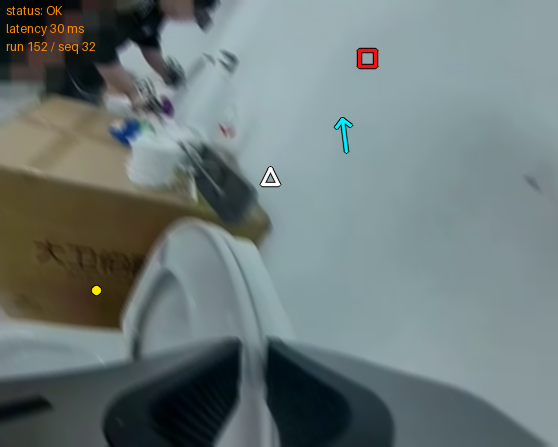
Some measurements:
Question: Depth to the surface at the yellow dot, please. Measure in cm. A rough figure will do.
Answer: 51cm

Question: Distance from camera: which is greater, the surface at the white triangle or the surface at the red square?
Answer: the surface at the white triangle

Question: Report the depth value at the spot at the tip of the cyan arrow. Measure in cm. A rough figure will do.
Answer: 49cm

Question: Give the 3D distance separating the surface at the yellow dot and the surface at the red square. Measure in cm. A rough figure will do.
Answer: 97cm

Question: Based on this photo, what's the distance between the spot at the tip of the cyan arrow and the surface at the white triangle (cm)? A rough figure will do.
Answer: 28cm

